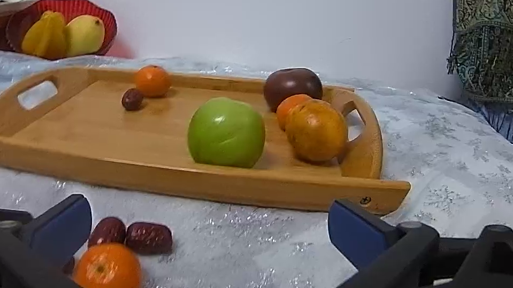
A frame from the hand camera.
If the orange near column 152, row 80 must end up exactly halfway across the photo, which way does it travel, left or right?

right

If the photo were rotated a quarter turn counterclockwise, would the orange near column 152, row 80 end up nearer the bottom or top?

bottom

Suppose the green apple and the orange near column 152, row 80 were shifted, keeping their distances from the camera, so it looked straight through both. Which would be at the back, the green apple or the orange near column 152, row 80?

the orange

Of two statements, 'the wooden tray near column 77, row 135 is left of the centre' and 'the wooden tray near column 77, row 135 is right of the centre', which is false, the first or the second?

the second

